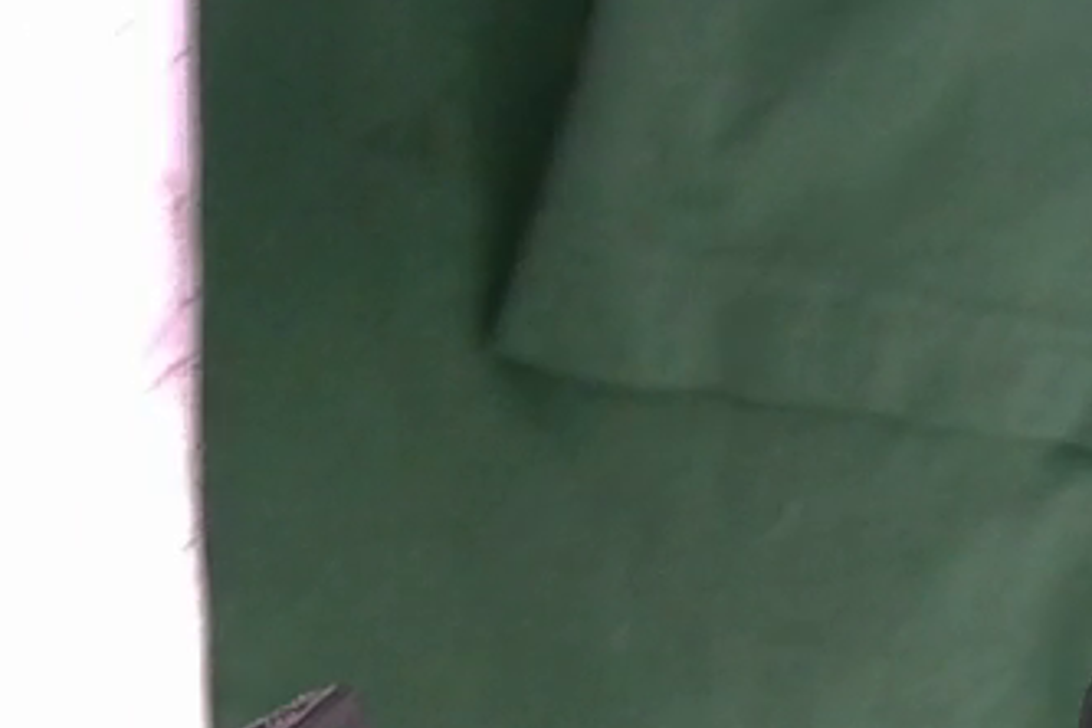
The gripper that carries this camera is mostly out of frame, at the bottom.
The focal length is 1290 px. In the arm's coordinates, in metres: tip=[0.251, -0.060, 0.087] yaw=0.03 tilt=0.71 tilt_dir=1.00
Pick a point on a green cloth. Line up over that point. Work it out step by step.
Green cloth: pixel (752, 172)
Going straight down, the gripper lands at: (518, 538)
Gap right in the image ~ 0.044 m
Gap up in the image ~ 0.058 m
Image right, in the arm's axes = (cos(yaw), sin(yaw)) = (cos(0.03), sin(0.03)) = (1.000, 0.030)
Image up, in the arm's axes = (-sin(yaw), cos(yaw)) = (-0.030, 1.000)
Move = gap right * image right + gap up * image up = 0.044 * (1.000, 0.030) + 0.058 * (-0.030, 1.000) = (0.042, 0.059) m
Goal = tip + move = (0.251, -0.060) + (0.042, 0.059) = (0.293, -0.001) m
Length of the move = sqrt(0.042**2 + 0.059**2) = 0.072 m
Lined up to begin with (within 0.02 m)? 0.072 >= 0.02, so no
